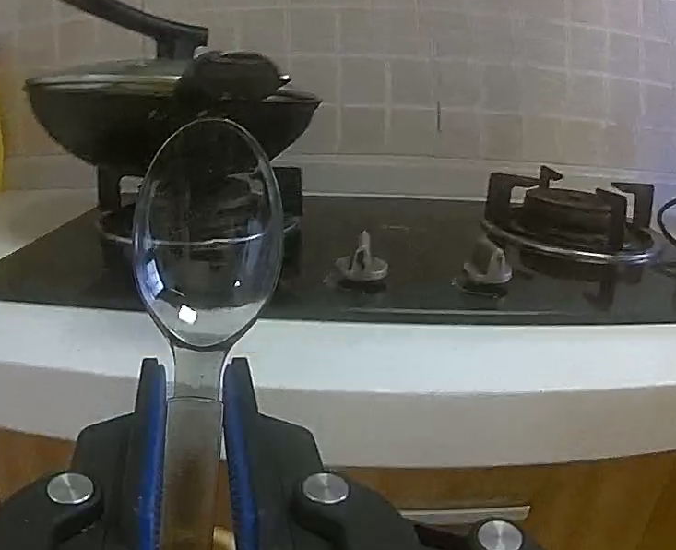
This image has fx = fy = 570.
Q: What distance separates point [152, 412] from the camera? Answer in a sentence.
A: The photo places point [152, 412] at a depth of 9.7 cm.
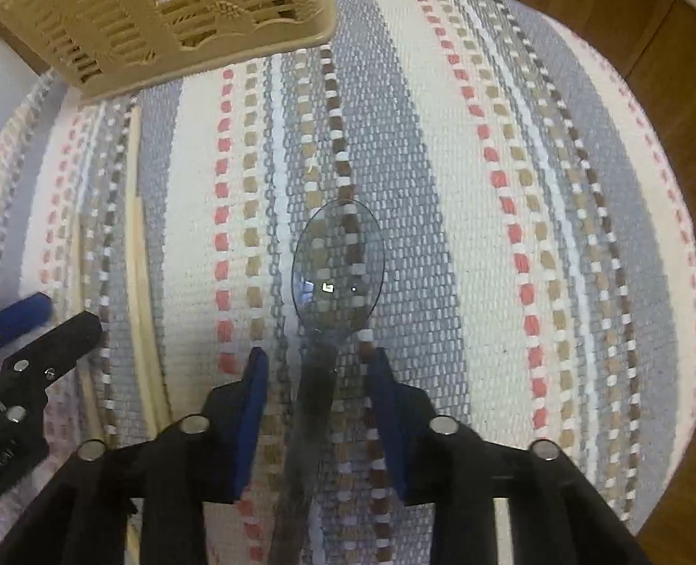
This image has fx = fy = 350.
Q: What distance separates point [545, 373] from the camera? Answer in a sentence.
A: The photo places point [545, 373] at a depth of 12.4 cm.
